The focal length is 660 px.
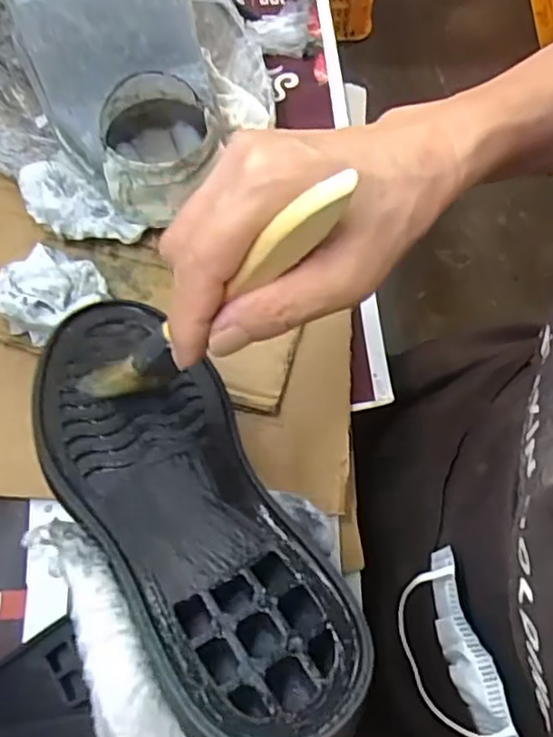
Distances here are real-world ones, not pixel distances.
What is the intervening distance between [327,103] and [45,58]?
0.22m

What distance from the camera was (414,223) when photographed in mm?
239

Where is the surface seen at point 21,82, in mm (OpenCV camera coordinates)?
(-184, -207, 476)

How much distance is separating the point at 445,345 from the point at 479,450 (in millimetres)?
172

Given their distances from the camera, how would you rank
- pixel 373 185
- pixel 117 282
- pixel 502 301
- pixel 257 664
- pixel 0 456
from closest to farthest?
pixel 257 664, pixel 373 185, pixel 0 456, pixel 117 282, pixel 502 301

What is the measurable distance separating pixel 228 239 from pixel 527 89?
0.533 feet

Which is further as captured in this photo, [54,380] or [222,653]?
[54,380]

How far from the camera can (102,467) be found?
0.26m

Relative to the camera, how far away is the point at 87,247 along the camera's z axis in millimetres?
423

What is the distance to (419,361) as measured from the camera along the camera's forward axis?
0.50 metres

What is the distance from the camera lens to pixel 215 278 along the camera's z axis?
0.739ft

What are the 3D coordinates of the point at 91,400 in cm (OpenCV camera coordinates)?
(-7.8, 1.3, 28.2)

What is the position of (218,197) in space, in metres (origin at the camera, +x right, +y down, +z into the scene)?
(-0.020, -0.059, 0.226)

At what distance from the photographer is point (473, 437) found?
1.200ft

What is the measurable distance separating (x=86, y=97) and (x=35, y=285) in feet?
0.40

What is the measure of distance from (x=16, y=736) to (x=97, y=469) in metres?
0.15

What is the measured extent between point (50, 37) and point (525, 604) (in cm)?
36.4

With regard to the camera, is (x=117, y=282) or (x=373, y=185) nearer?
(x=373, y=185)

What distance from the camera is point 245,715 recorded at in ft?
0.61

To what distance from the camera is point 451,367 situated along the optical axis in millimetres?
486

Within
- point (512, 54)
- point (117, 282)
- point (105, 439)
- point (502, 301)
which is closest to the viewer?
point (105, 439)

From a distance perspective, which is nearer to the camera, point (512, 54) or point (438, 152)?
point (438, 152)

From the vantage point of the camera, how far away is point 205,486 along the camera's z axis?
0.25 metres
